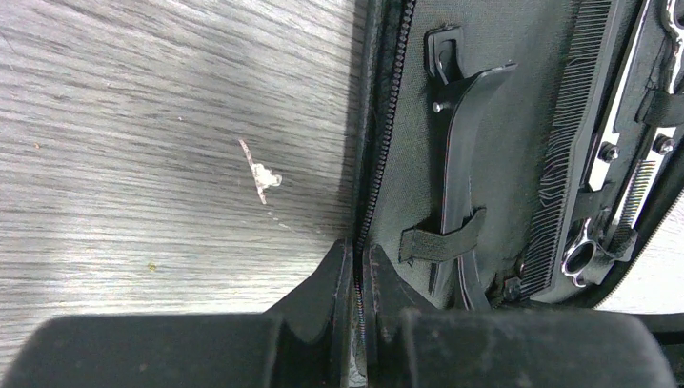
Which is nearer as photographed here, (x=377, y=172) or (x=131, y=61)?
(x=131, y=61)

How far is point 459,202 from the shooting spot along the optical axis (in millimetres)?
155

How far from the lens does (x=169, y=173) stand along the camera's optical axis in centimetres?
11.5

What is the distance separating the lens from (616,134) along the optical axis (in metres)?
0.171

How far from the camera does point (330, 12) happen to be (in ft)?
0.366

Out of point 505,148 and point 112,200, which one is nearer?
point 112,200

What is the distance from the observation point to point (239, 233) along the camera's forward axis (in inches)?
5.27

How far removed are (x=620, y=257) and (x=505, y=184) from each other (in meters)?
0.103

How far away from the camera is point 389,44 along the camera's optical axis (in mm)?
119

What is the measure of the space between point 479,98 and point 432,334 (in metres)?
0.111

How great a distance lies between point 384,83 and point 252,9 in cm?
4.3

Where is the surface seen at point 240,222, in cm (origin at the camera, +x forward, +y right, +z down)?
(13.2, -3.2, 0.9)

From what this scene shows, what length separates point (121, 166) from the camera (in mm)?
108

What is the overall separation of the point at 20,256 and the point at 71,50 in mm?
56

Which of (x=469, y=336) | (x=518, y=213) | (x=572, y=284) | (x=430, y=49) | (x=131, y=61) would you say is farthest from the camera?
(x=572, y=284)

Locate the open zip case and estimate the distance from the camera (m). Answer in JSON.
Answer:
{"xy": [521, 54], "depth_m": 0.140}

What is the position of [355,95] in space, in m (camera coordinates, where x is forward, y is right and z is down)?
(0.127, 0.004, -0.030)

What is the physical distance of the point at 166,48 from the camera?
100mm
